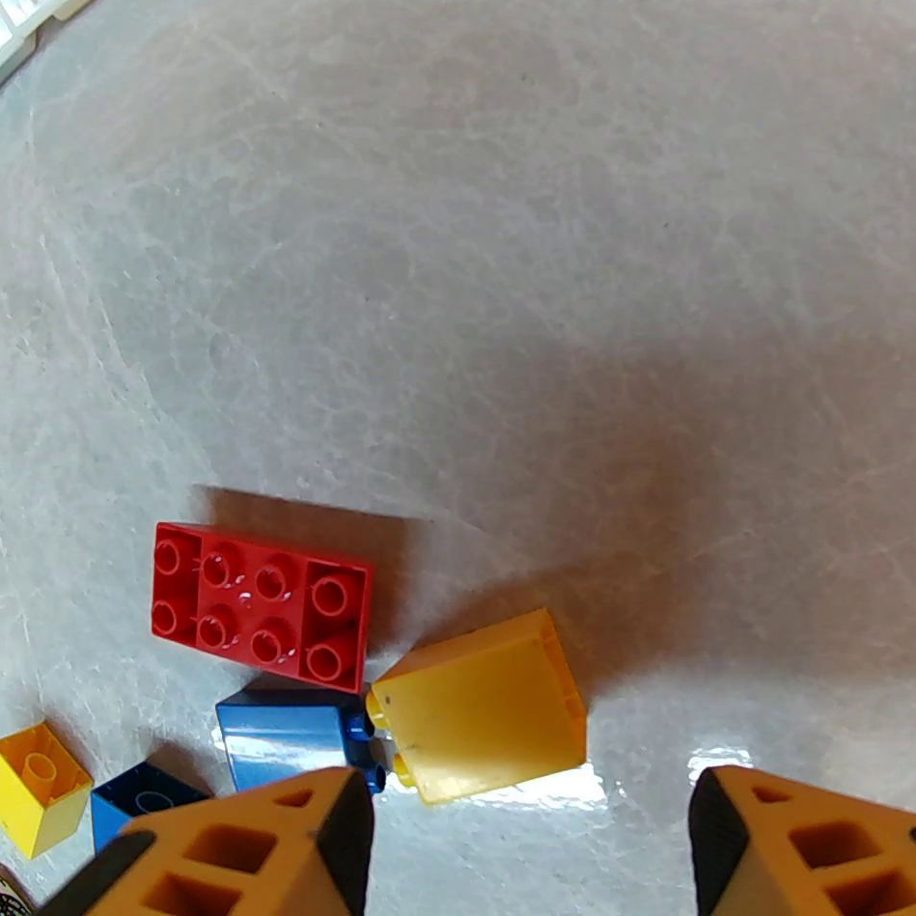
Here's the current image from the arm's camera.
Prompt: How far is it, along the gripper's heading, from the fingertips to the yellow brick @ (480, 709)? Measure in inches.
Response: 1.3 in

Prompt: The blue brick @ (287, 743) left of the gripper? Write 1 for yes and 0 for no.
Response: 1

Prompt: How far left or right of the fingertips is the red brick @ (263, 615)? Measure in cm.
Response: 6.5 cm left

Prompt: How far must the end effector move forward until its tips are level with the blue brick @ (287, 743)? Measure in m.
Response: 0.041 m

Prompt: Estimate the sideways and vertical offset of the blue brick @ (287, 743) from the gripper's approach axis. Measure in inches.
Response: 2.4 in left; 2.0 in down

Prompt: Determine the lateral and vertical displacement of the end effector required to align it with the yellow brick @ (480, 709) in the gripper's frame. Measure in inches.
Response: 0.4 in left; 0.9 in down

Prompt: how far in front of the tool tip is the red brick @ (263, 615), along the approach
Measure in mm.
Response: 57 mm

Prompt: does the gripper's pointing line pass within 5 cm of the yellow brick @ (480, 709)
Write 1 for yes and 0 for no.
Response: 1

